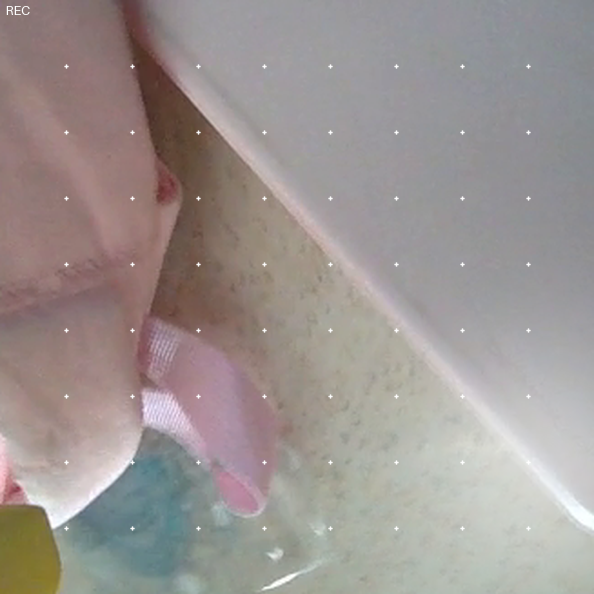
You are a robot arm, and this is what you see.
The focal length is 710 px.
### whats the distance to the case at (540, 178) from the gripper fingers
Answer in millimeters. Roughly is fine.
around 80 mm

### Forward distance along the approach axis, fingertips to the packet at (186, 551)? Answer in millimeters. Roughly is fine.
around 148 mm

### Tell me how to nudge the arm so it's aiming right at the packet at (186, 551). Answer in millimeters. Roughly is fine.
91 mm to the left; 164 mm down

